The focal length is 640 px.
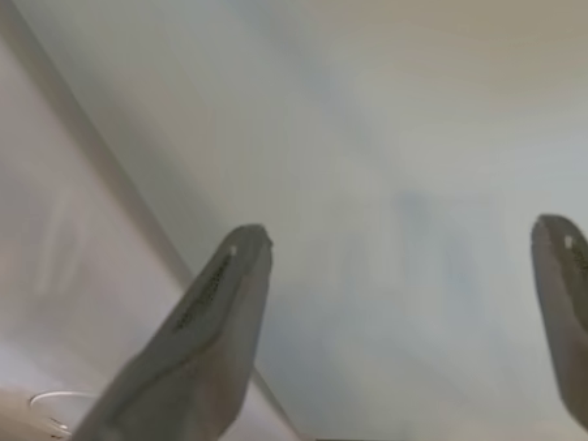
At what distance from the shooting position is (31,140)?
0.212 metres

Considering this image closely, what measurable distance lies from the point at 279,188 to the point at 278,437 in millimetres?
244

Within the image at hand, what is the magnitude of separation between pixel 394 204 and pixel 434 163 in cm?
2.4

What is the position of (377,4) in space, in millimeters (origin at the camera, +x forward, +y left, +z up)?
(148, -20, 51)

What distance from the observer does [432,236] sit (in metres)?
0.220

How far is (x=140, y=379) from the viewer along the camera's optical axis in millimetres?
80

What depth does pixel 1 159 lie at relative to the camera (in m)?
0.224

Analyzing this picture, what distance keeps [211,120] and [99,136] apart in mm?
39

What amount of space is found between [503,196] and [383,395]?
17.0 cm

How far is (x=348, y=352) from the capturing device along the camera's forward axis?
0.302 meters

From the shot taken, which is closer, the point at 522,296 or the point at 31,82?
the point at 31,82

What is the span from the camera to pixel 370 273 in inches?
9.59

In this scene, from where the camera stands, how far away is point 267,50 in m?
0.166

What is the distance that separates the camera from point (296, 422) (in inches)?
14.99

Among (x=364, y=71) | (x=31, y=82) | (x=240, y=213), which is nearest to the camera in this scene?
(x=364, y=71)

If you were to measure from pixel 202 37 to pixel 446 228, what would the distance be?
10.2 centimetres

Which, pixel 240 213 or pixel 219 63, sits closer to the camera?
pixel 219 63

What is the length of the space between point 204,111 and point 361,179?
0.052m

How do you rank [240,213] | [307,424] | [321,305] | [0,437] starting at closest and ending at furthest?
[240,213]
[321,305]
[307,424]
[0,437]

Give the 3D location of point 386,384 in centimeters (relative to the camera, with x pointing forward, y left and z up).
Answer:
(32.3, -4.6, -8.1)

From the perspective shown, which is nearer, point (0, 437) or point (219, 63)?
point (219, 63)

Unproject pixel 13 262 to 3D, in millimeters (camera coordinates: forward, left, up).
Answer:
(278, 110, -16)

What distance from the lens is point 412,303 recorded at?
25.7cm
